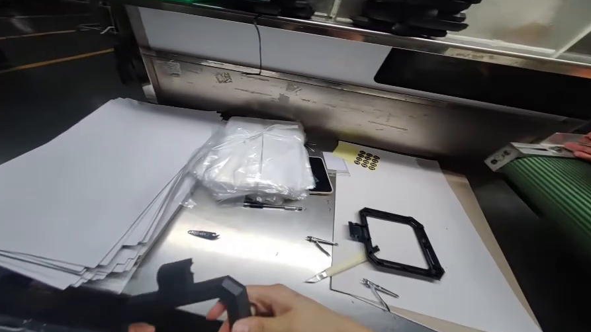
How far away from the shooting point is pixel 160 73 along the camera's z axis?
0.54 m

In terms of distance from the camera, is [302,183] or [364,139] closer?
[302,183]

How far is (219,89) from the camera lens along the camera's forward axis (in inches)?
22.47

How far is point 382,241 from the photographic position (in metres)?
0.49

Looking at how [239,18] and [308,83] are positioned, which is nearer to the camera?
[239,18]

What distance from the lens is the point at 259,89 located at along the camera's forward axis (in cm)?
55.3

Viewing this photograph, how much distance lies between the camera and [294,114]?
0.62m

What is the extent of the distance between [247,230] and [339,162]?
34.4 centimetres

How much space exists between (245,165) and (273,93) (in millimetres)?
294

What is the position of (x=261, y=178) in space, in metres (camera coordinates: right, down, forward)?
(-0.072, 0.034, 0.453)

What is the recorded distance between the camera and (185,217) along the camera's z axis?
43.4 cm

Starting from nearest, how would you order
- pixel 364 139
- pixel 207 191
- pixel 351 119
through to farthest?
pixel 207 191
pixel 351 119
pixel 364 139

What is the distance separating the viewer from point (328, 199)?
1.740ft

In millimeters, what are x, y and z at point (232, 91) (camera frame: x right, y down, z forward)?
(-187, -295, 569)

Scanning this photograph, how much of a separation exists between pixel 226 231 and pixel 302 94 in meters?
0.47

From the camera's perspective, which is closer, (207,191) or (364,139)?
(207,191)

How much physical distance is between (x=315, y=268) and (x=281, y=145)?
1.058ft

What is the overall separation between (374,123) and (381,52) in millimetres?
251

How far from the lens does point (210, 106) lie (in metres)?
0.64

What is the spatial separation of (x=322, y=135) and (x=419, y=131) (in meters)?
0.28

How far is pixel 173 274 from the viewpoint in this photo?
0.739 ft

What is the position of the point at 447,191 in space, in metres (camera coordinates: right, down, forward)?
(0.411, 0.085, 0.643)

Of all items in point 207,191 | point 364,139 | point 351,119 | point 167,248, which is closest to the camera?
point 167,248
